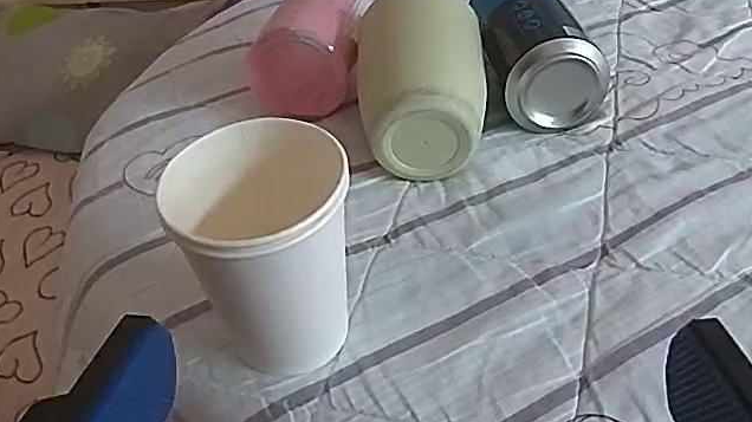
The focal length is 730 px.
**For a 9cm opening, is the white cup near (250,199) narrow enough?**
Yes.

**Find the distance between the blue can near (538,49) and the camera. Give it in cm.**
40.5cm.

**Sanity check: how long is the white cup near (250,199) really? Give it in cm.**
10.4cm.

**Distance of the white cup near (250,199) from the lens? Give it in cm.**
28.5cm.

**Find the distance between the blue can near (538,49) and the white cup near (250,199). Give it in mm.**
194mm.

